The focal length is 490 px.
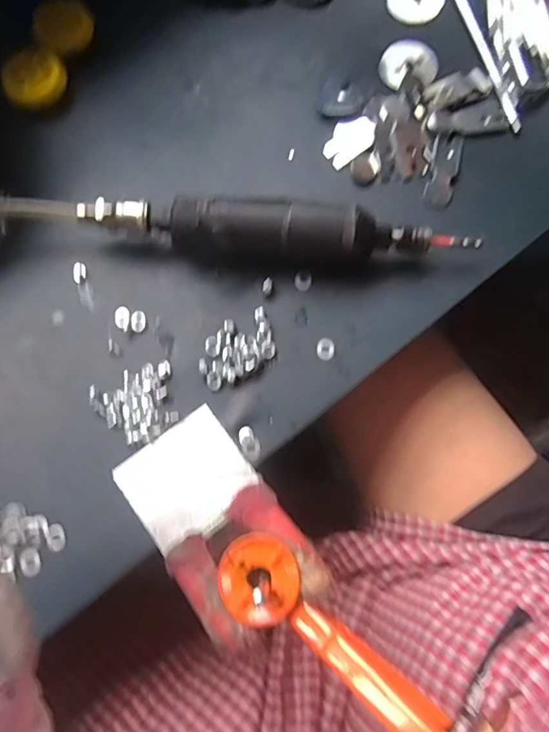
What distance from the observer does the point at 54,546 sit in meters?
0.30

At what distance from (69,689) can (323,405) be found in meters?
0.30

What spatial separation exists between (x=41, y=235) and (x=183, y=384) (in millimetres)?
157

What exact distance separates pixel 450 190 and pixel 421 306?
9.7 cm

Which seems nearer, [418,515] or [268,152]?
[268,152]

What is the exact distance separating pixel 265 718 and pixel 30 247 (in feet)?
1.29

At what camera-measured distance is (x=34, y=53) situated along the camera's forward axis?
375mm

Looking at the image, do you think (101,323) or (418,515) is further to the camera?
(418,515)

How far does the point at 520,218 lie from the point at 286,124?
0.19 m

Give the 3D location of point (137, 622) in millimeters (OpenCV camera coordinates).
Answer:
(-117, 218, 412)

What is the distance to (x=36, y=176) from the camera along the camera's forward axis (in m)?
0.36

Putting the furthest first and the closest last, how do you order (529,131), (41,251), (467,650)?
(529,131), (41,251), (467,650)

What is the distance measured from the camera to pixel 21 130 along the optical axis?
0.38m

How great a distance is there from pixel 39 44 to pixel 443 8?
335 millimetres

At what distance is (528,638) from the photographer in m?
0.30

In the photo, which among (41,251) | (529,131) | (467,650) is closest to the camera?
(467,650)

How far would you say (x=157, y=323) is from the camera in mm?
348

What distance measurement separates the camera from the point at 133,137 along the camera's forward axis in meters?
0.39

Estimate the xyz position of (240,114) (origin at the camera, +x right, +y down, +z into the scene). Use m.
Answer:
(-0.028, -0.201, 0.390)

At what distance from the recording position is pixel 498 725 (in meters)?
0.28

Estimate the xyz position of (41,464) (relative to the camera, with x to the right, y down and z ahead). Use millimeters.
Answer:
(-152, 64, 316)

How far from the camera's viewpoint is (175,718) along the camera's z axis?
1.229ft
